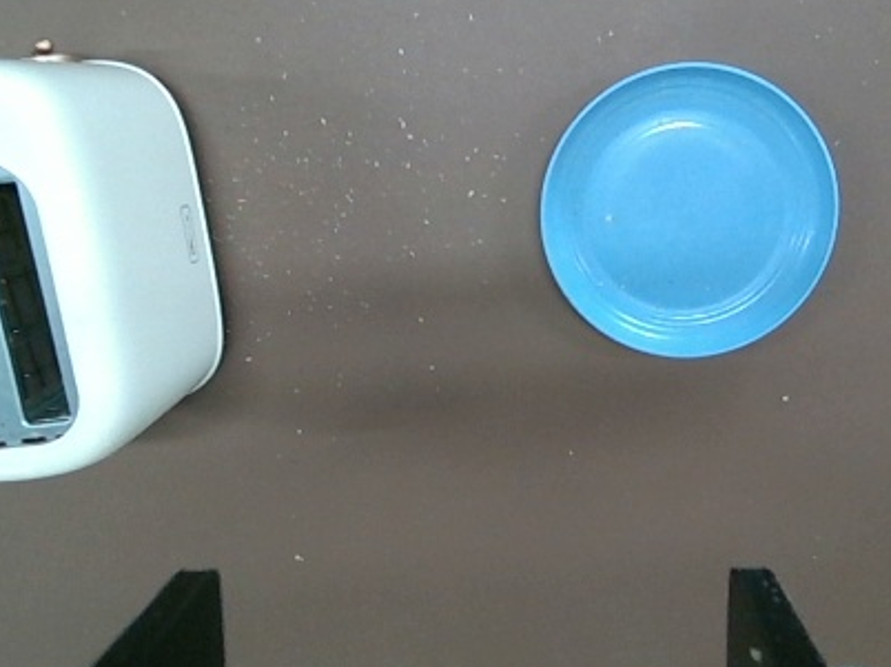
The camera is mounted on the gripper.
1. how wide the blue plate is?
Best guess: 19.6 centimetres.
